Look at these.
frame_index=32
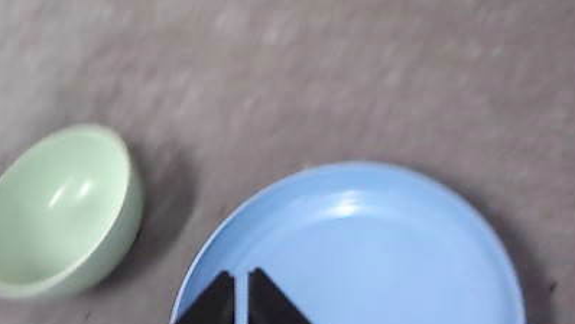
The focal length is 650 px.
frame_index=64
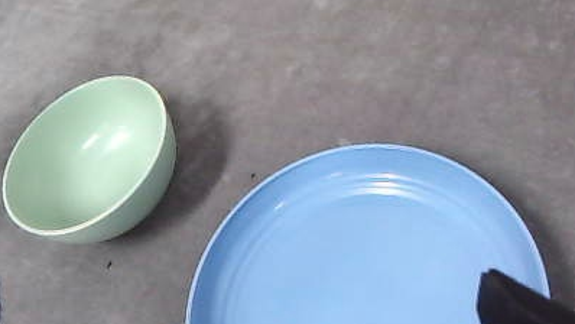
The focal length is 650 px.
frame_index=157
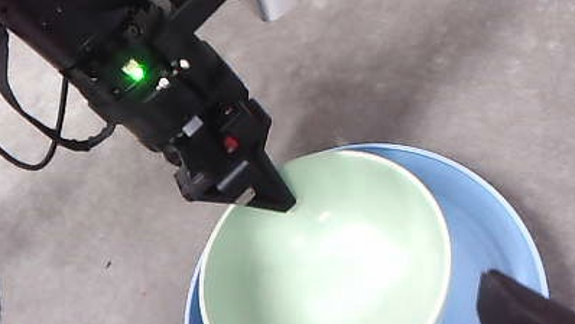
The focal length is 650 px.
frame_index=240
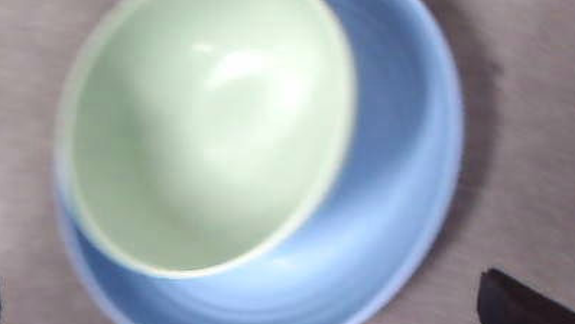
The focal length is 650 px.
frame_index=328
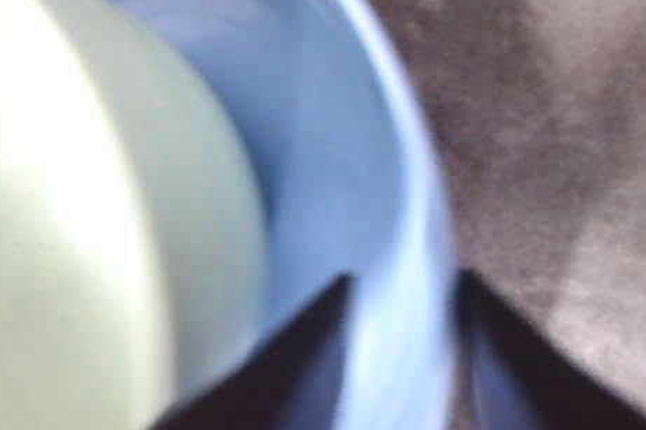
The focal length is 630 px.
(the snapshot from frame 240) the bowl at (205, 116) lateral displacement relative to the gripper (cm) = left: 1.7
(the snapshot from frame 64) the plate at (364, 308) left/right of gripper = right
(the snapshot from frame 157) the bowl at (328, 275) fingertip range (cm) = 26.1
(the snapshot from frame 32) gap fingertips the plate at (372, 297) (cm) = 26.9
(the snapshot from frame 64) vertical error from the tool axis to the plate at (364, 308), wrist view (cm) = down: 15.4
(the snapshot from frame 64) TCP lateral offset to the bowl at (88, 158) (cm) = left: 12.3
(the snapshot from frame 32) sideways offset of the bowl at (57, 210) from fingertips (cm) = left: 14.9
